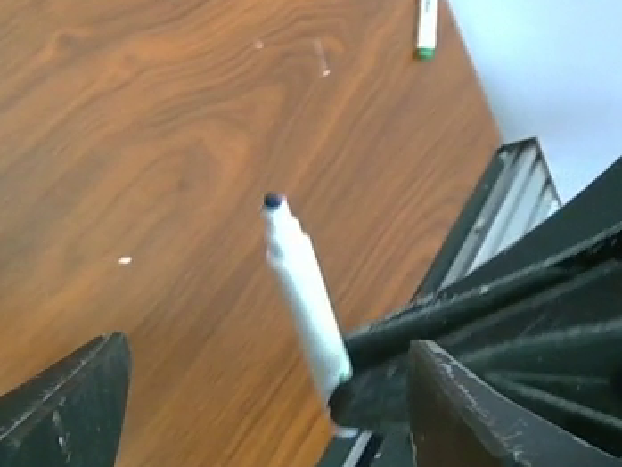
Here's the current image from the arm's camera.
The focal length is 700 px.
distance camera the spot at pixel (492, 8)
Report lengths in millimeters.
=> 671
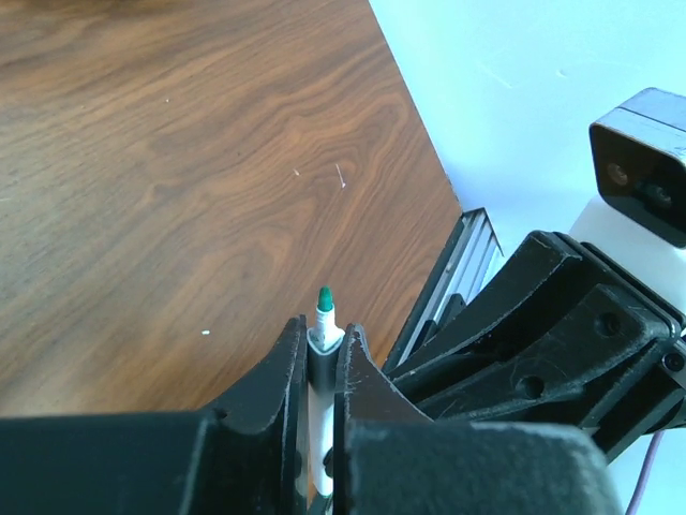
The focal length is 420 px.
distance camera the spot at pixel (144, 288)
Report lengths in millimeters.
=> 254
